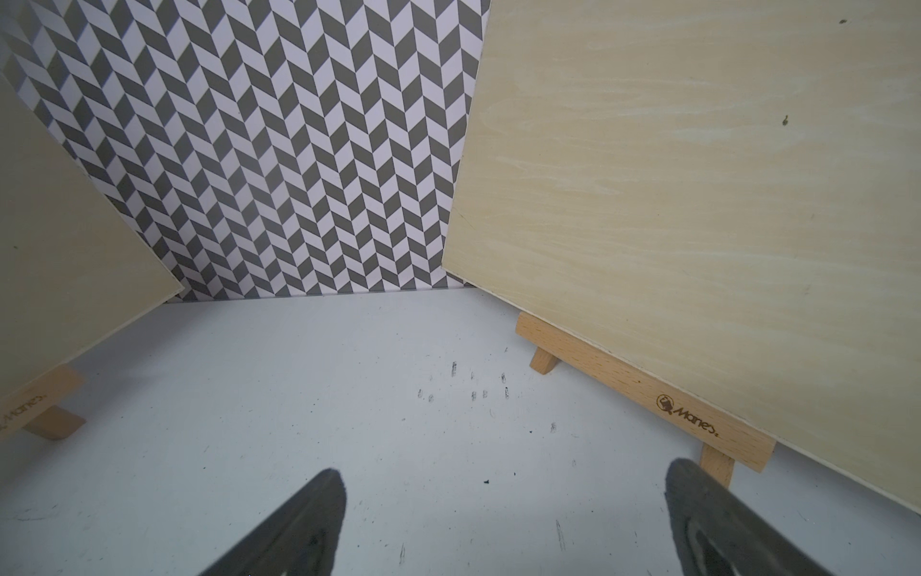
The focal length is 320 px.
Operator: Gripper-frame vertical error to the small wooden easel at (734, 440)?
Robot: Down 7.7 cm
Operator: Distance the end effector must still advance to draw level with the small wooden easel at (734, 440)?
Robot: 8.2 cm
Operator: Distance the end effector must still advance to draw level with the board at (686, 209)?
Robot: 15.3 cm
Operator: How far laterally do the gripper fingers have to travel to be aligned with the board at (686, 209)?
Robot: Right 13.3 cm
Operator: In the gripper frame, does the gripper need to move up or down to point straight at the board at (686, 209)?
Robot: Up
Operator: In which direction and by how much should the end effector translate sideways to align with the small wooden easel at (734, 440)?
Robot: Right 15.7 cm
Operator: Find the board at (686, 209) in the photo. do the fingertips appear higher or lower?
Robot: Lower
